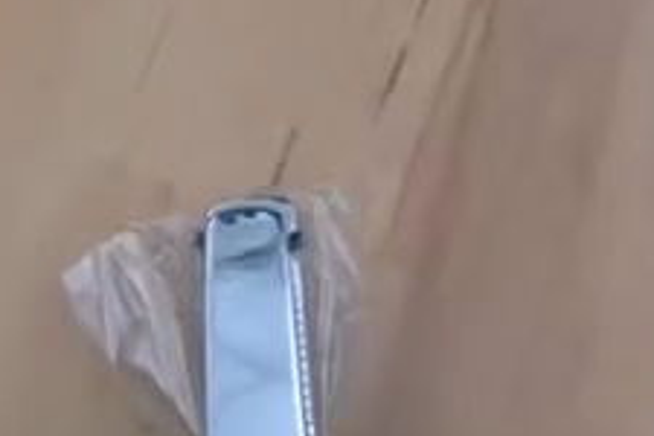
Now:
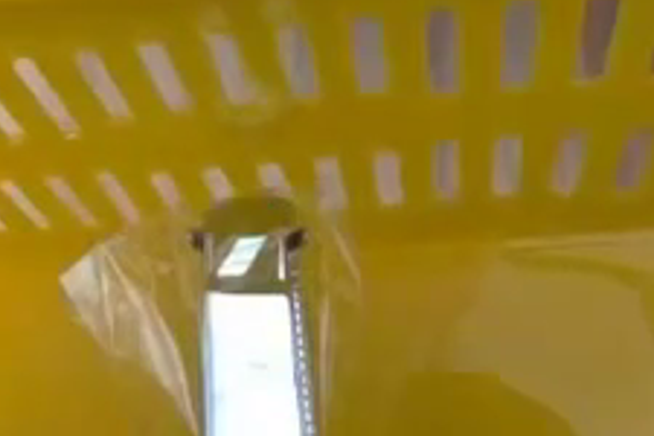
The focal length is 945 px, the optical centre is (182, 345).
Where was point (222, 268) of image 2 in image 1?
moved
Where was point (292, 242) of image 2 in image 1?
moved
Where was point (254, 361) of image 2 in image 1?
moved
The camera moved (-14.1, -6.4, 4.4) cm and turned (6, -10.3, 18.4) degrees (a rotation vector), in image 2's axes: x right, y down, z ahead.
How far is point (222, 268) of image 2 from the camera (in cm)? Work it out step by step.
Same point in image 1: it moved, so can't triangulate
Depth: about 10.6 cm
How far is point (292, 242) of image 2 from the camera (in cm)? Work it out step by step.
Same point in image 1: it moved, so can't triangulate
Depth: about 10.7 cm
